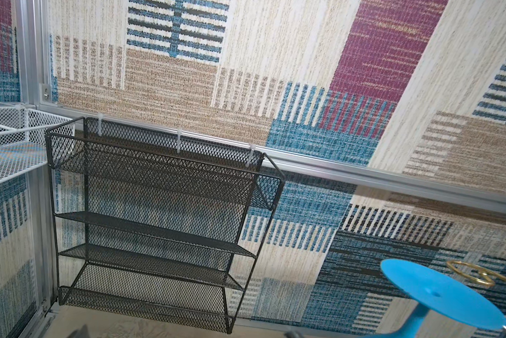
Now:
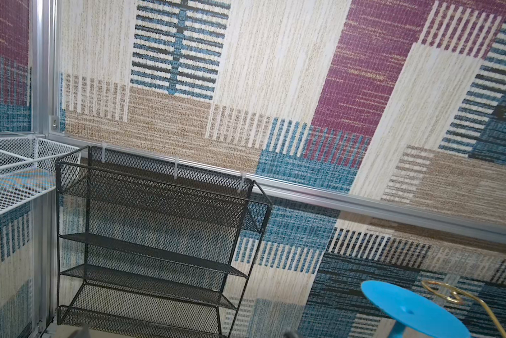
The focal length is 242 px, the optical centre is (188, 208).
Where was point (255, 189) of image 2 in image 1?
[265, 163]
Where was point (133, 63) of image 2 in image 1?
[129, 20]
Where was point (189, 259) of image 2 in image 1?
[194, 238]
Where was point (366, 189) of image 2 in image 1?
[387, 162]
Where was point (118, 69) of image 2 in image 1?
[112, 28]
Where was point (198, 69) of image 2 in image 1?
[202, 26]
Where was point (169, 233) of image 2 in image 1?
[172, 211]
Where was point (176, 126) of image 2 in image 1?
[179, 94]
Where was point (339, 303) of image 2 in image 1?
[350, 282]
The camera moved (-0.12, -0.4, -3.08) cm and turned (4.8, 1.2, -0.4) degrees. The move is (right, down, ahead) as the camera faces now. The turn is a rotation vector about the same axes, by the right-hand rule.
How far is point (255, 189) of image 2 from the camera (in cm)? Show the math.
Match in image 1: (265, 163)
Lens distortion: small
With the camera's turn undone = (265, 163) rotated by (-4.8, -1.2, 0.4) degrees = (259, 184)
Disparity in y = 184 − 189 = -5 px, too small to triangulate
Estimated depth ≈ 47.5 cm
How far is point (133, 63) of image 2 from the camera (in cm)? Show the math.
Match in image 1: (129, 20)
Lens distortion: small, but non-square pixels can throw off triangulation
Estimated depth ≈ 44.6 cm
